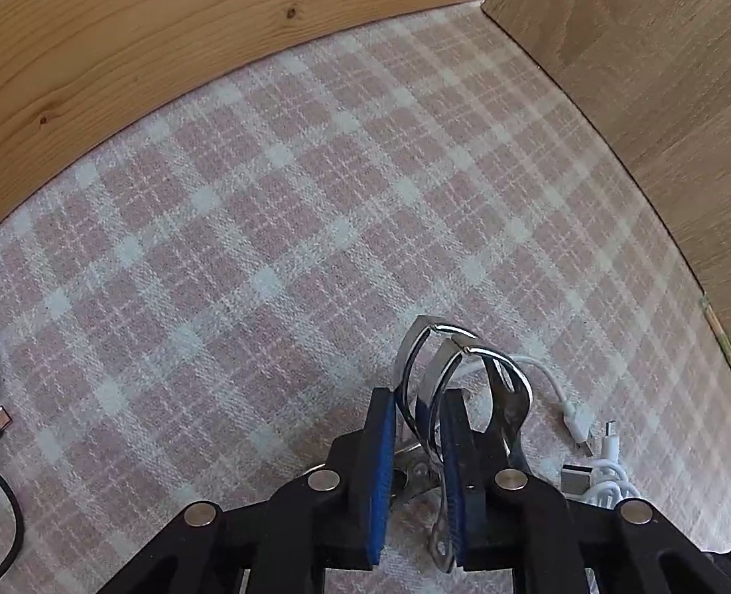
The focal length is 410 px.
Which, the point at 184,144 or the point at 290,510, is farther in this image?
the point at 184,144

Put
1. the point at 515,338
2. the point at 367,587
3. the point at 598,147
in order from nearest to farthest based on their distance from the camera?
the point at 367,587, the point at 515,338, the point at 598,147

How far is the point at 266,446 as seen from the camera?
0.167 meters

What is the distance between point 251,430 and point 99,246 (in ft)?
0.370

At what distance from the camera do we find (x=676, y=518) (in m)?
0.217

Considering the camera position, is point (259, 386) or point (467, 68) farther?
point (467, 68)

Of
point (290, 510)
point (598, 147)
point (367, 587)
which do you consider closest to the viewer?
point (290, 510)

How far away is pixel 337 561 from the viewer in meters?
0.068

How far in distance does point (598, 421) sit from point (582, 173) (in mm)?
180

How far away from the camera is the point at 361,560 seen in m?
0.066

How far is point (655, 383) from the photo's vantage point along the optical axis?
0.241 metres

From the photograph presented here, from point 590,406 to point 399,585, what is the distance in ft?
0.505

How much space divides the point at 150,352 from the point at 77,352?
0.126 ft

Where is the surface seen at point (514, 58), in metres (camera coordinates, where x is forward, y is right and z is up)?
(0.282, 0.118, 0.199)

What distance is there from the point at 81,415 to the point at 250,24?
21.6 centimetres

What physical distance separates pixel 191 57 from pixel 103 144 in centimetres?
6.6

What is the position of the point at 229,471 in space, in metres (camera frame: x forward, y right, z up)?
(0.160, -0.061, -0.075)

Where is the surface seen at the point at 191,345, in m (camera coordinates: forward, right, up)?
(0.170, -0.078, -0.022)

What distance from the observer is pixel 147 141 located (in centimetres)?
18.5

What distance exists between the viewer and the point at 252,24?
18.8cm

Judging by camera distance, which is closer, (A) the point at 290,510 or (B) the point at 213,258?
(A) the point at 290,510

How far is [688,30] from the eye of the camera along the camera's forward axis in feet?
0.595

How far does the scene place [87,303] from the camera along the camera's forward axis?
159 millimetres
